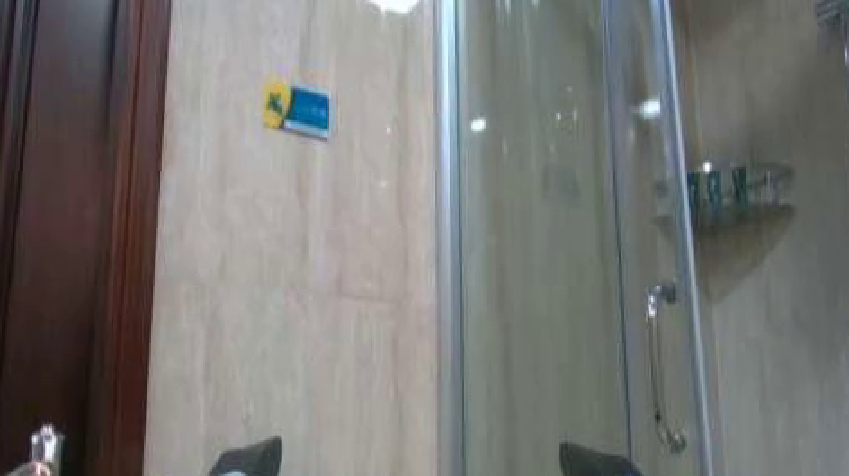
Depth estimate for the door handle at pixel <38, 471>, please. 32.6 inches
